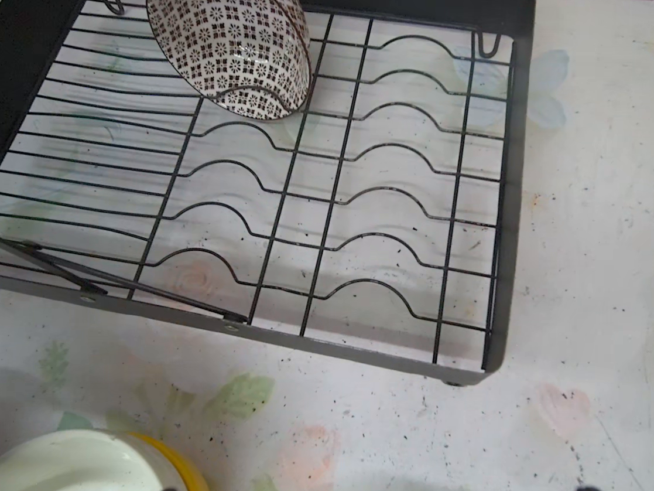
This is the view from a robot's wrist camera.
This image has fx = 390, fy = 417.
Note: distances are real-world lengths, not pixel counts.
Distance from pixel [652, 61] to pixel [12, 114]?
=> 544 millimeters
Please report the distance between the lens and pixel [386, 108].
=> 333 millimeters
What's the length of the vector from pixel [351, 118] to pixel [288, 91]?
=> 53 millimeters
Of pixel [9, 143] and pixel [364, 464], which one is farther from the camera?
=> Pixel [9, 143]
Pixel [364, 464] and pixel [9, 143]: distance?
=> 371 millimeters
